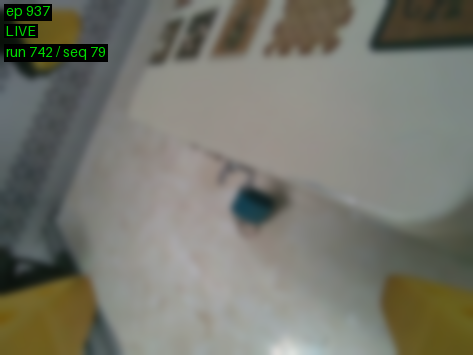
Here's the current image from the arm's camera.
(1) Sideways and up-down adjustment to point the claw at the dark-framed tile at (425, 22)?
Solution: 52 millimeters to the right / 77 millimeters up
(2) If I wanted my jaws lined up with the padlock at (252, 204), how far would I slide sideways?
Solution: 10 millimeters to the right
